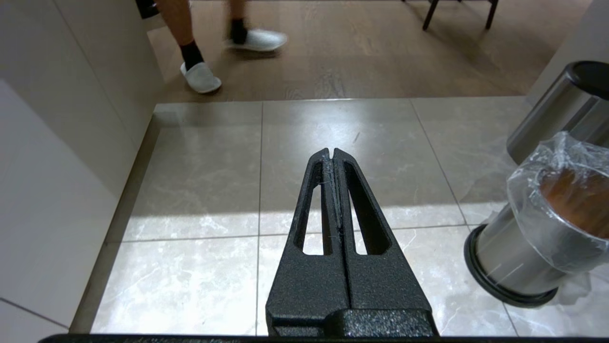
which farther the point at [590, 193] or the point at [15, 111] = the point at [590, 193]
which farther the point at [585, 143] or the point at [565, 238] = the point at [585, 143]
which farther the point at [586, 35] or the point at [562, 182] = the point at [586, 35]
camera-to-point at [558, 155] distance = 26 inches
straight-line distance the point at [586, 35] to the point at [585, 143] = 26 inches
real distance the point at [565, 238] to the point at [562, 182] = 7 inches
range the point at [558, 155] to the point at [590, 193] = 5 inches
